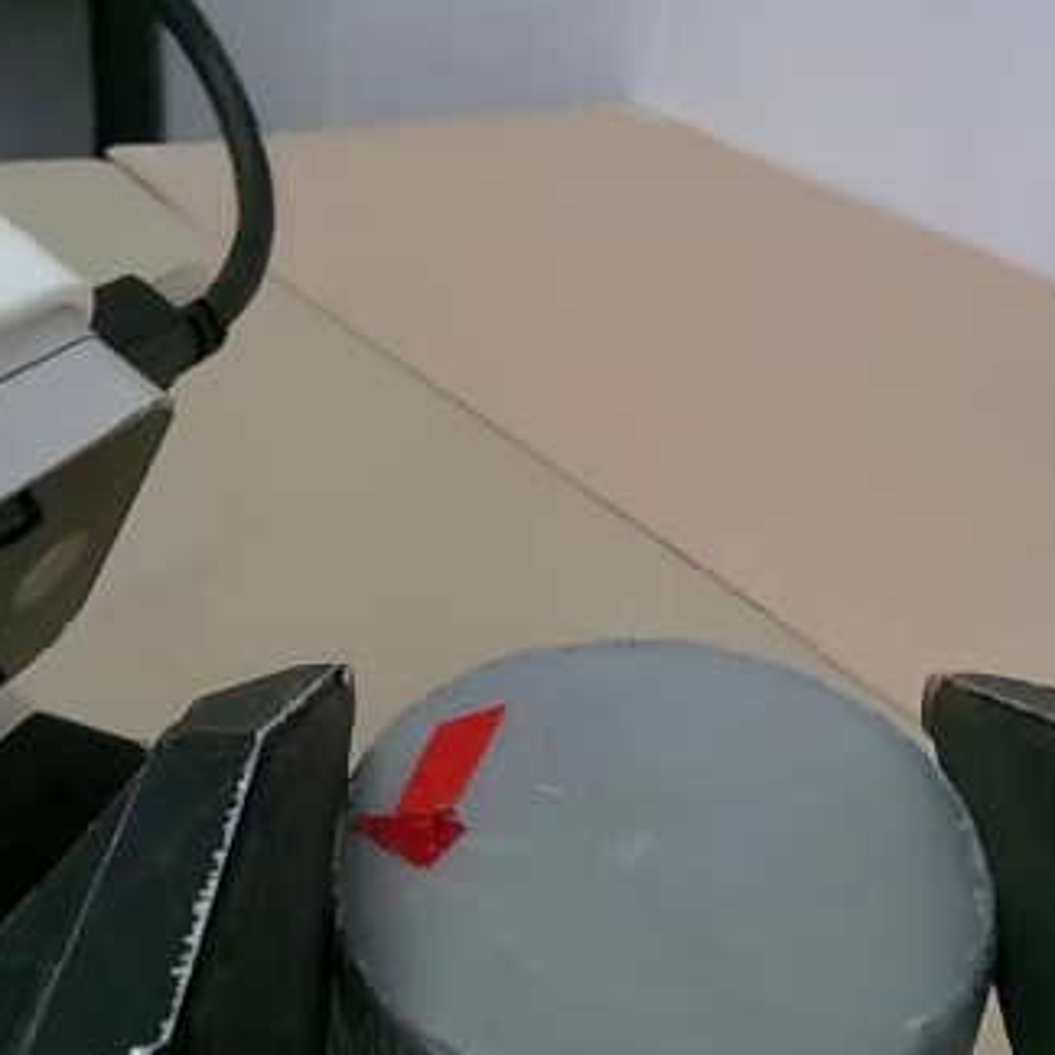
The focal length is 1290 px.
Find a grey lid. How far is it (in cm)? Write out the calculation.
Pixel: (639, 906)
Opposite edges: (340, 929), (991, 929)
Span in pixels = 991 - 340 = 651 px
Actual span ~ 4.2 cm
Distance = focal length * actual span / span in pixels = 1290 * 4.2 / 651 = 8.3 cm
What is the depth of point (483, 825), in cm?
8.9
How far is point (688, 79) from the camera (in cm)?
85.7
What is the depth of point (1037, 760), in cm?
8.7
